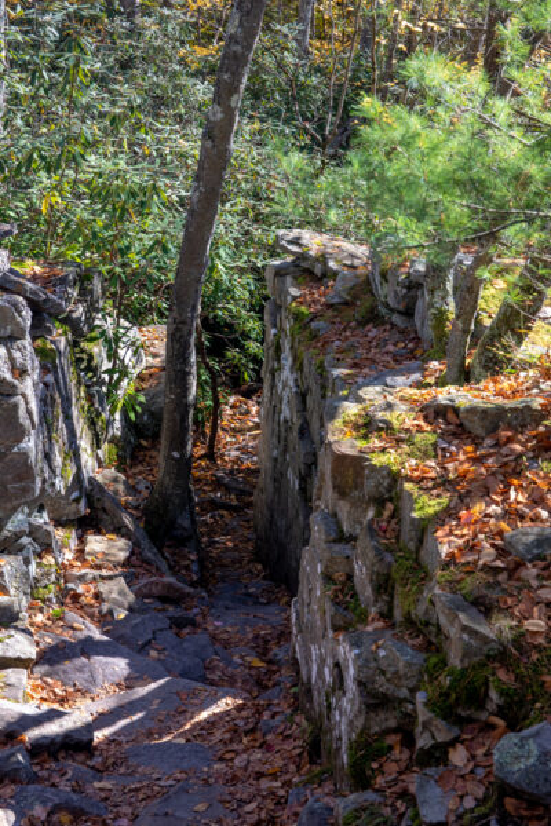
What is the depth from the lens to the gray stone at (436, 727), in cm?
357.2
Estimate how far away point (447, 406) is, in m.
5.613
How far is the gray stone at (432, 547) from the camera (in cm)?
439.8
